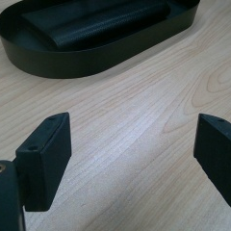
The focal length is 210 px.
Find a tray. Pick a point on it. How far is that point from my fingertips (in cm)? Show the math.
Where the fingertips would meet: at (131, 129), depth ≈ 11.4 cm
Tray: at (54, 62), depth ≈ 20.1 cm
Forward = object depth − fingertip depth = 20.1 − 11.4 = 8.7 cm
Right of the fingertips ≈ -6.7 cm
Down from the fingertips ≈ -5.9 cm
Straight-line distance = √(forward² + right² + down²) = √(8.7² + (-6.7)² + (-5.9)²) = 12.5 cm
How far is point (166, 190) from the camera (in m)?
0.141
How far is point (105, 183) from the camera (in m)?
0.143
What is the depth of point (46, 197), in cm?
7.1
